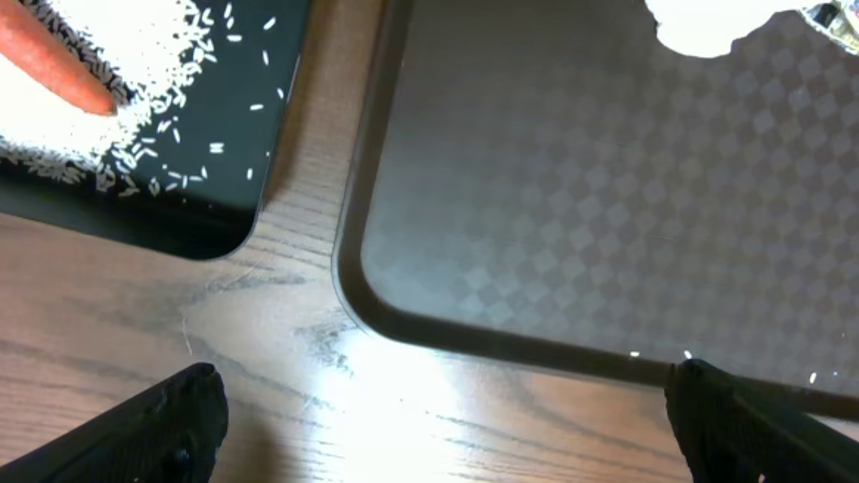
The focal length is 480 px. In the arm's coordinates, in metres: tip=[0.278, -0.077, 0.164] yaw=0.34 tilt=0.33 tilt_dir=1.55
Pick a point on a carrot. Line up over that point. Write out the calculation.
Carrot: pixel (2, 22)
Where the gripper would land: (403, 231)
Offset right in the picture ≈ -0.178 m
Offset up in the picture ≈ 0.098 m
Picture right, in the arm's axes = (cos(yaw), sin(yaw)) = (cos(0.34), sin(0.34)) = (0.943, 0.333)
Picture up, in the arm's axes = (-sin(yaw), cos(yaw)) = (-0.333, 0.943)
Move = offset right · picture right + offset up · picture up = -0.178 · (0.943, 0.333) + 0.098 · (-0.333, 0.943) = (-0.200, 0.033) m
Goal = tip + move = (0.278, -0.077) + (-0.200, 0.033) = (0.078, -0.044) m
Length of the move = √((-0.200)² + 0.033²) = 0.203 m
Lined up to begin with (within 0.02 m)? 0.203 ≥ 0.02, so no
